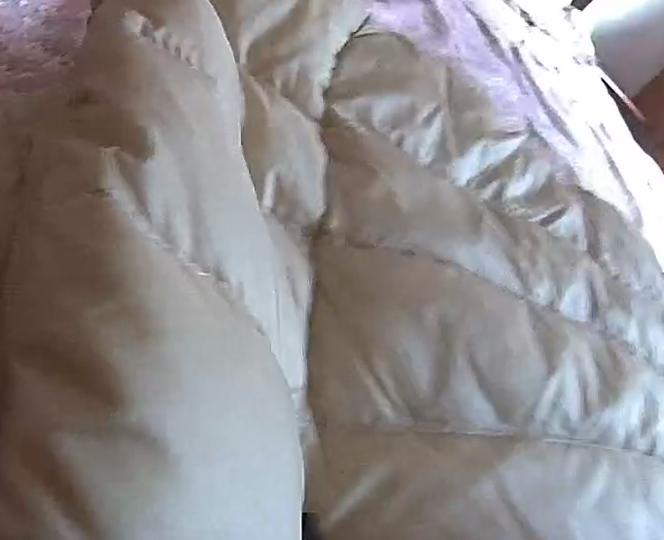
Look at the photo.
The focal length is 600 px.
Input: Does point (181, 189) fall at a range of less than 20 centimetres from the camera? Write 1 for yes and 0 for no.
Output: 1
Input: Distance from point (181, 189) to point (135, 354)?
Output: Straight line: 3.7 centimetres.
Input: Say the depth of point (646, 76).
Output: 211.8 centimetres from the camera.
